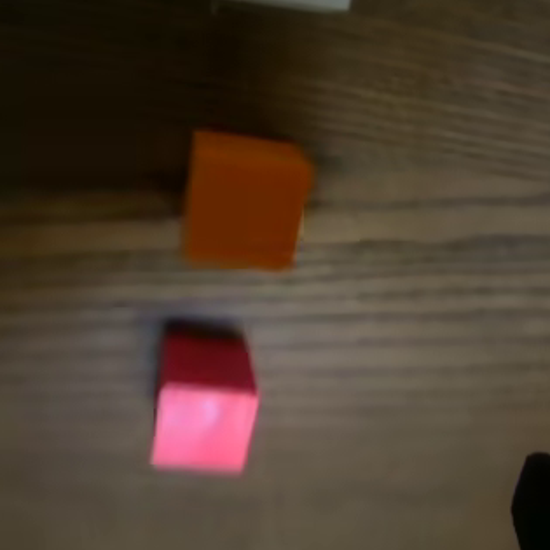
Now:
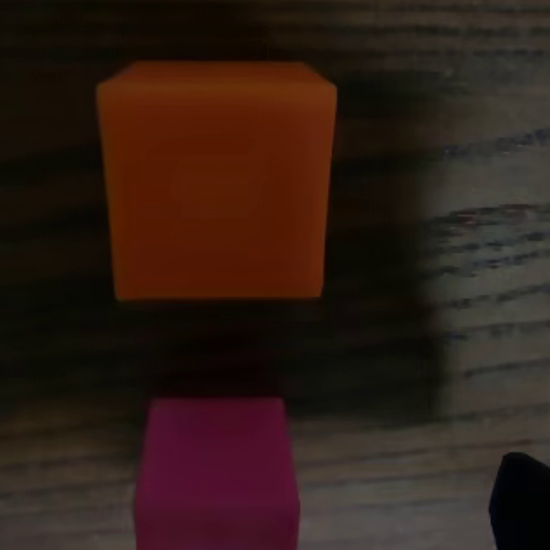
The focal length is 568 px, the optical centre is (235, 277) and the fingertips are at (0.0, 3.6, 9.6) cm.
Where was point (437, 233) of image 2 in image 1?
[352, 250]
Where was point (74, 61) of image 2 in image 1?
[170, 123]
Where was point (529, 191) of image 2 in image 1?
[406, 233]
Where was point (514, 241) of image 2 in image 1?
[395, 262]
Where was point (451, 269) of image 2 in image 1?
[357, 273]
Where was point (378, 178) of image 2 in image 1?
[321, 214]
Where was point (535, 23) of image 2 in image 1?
[417, 142]
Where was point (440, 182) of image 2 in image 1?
[357, 221]
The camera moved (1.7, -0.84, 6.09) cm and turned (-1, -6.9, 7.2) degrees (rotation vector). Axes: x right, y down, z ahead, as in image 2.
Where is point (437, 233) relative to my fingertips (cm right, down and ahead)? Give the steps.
Match in image 1: (352, 250)
Lens distortion: small
Corrected for the turn = (352, 250) rotated by (1, 6.9, -7.2) degrees = (420, 220)
Parallax in x = 420 - 437 = -17 px
Pixels from centre = 420 - 235 = 185 px
Depth = (focal length * move right - pixels from centre * move ahead) / parallax = (568 * 1.7 - 185 * 6.09) / (-17) = (965.6 - 1126.65) / (-17) = -161.05 / (-17) = 9.5 cm
Right of the camera = (x - centre x) * depth / focal length = (437 - 235) * 9.5 / 568 = 3.4 cm
Down from the camera = (y - centre y) * depth / focal length = (233 - 277) * 9.5 / 568 = -0.7 cm
Offset = (right, down, depth) - fingertips = (3.4, -0.7, 9.5) - (0.0, 3.6, 9.6) = (3.4, -4.3, -0.1) cm
If I closed now, would that point be between the fingertips? no
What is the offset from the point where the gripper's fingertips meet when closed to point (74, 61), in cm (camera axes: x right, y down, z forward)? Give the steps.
Match in image 1: (170, 123)
Lens distortion: small
Corrected for the turn = (170, 123) rotated by (1, 6.9, -7.2) degrees = (219, 119)
Parallax in x = 219 - 74 = 145 px
Pixels from centre = 219 - 235 = -16 px
Depth = (focal length * move right - pixels from centre * move ahead) / parallax = (568 * 1.7 - (-16) * 6.09) / 145 = (965.6 - (-97.44)) / 145 = 1063.04 / 145 = 7.3 cm
Right of the camera = (x - centre x) * depth / focal length = (74 - 235) * 7.3 / 568 = -2.1 cm
Down from the camera = (y - centre y) * depth / focal length = (61 - 277) * 7.3 / 568 = -2.8 cm
Offset = (right, down, depth) - fingertips = (-2.1, -2.8, 7.3) - (0.0, 3.6, 9.6) = (-2.1, -6.4, -2.3) cm
If I closed now, would that point be between the fingertips? no
